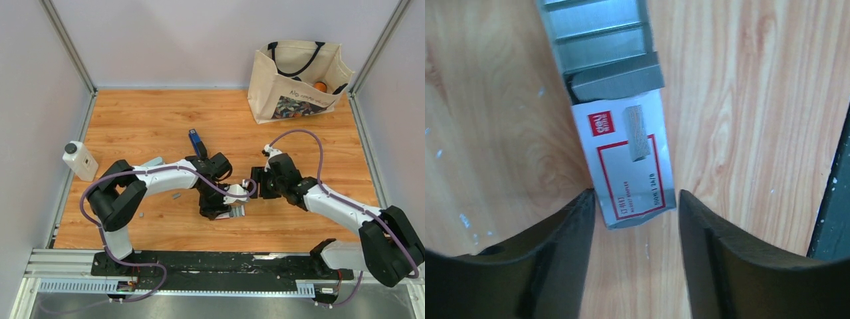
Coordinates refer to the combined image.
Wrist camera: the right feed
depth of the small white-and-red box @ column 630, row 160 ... 5.2 inches
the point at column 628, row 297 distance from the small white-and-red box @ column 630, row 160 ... 4.3 inches
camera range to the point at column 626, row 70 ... 4.4 inches
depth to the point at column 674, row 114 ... 5.5 inches
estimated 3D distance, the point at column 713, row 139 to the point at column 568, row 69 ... 3.1 inches
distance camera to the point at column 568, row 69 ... 4.6 inches
